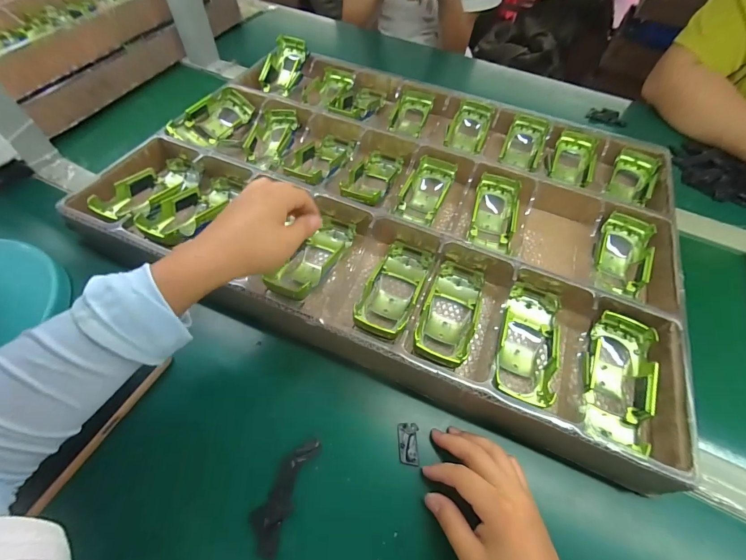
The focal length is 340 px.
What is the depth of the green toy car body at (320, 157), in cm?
47.0
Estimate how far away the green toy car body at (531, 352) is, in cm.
33.5
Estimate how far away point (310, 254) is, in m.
0.362
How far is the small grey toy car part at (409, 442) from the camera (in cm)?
30.2
